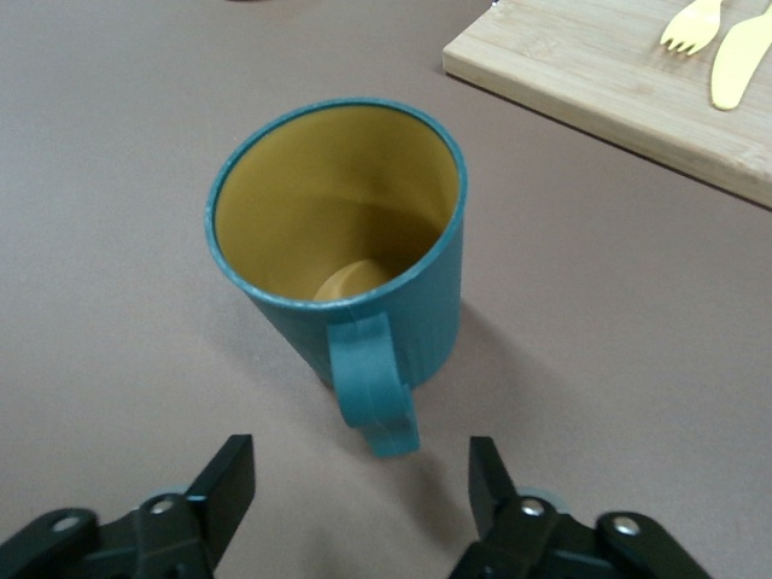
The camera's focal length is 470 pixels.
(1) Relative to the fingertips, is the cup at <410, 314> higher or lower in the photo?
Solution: higher
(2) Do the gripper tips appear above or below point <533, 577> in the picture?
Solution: above
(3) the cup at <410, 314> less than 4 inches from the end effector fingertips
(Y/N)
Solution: Y
